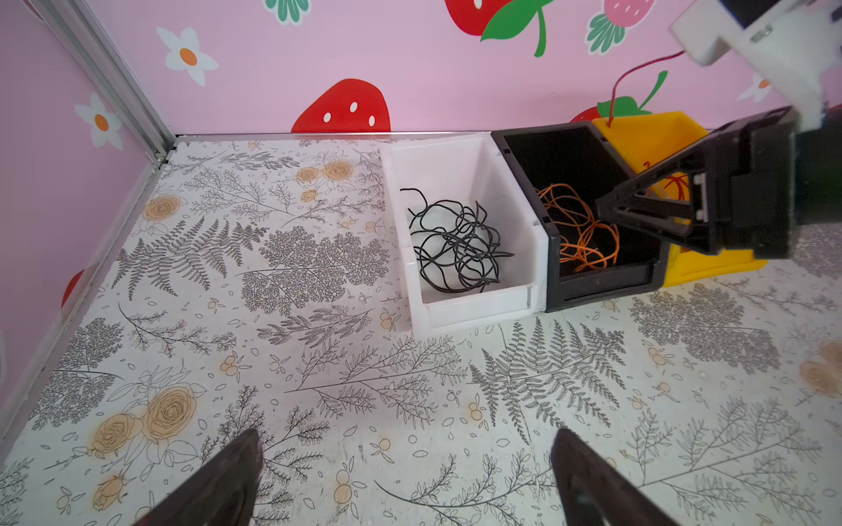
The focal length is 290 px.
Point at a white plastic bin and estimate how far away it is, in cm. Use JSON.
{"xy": [457, 168], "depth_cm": 33.0}
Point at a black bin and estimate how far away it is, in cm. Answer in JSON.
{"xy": [568, 154], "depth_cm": 35.0}
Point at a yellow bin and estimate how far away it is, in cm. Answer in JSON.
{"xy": [644, 137], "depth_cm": 35.5}
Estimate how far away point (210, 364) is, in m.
0.263
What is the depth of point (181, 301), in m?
0.295
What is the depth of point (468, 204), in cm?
36.0
